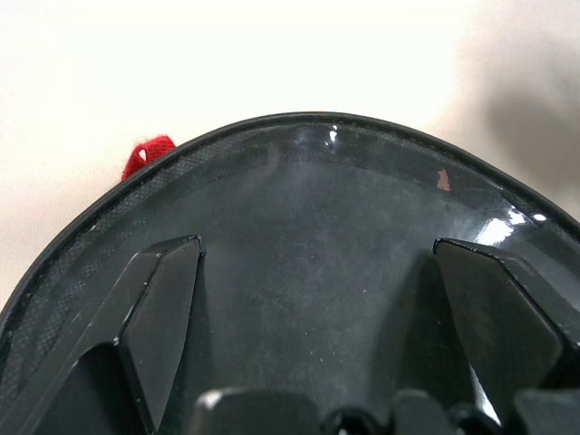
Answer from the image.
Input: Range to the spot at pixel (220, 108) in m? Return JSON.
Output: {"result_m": 0.149}
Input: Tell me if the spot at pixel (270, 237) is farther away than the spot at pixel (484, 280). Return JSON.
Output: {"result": true}
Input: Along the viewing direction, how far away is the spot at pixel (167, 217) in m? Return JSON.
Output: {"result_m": 0.110}
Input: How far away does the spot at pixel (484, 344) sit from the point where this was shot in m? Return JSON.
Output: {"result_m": 0.078}
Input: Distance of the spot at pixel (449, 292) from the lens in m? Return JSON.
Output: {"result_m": 0.096}
